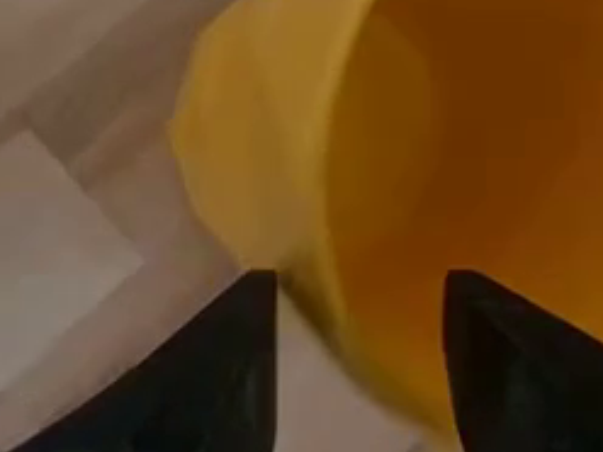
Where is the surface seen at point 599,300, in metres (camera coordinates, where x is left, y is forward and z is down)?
(-0.055, 0.146, 0.013)

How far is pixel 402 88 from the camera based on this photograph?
0.191 m

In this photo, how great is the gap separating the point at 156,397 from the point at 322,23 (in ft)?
0.168

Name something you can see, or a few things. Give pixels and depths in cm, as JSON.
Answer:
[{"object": "orange mug", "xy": [536, 120], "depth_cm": 16.7}]

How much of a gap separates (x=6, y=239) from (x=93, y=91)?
0.038 meters

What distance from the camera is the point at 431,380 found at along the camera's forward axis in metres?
0.114

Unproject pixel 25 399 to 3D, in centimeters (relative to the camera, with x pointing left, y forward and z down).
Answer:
(6.3, 18.2, 3.9)

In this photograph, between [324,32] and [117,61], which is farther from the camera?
[117,61]

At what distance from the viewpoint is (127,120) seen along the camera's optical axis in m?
0.179

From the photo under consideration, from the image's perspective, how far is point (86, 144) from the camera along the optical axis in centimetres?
17.6

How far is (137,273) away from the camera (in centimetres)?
18.6

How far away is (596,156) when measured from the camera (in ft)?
0.510

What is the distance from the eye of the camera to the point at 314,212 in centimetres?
9.2

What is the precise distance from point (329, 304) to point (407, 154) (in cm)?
10.6

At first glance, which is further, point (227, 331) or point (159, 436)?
point (227, 331)

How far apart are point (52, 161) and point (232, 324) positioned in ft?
0.337

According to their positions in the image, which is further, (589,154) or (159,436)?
(589,154)

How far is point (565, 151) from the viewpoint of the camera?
16.2cm
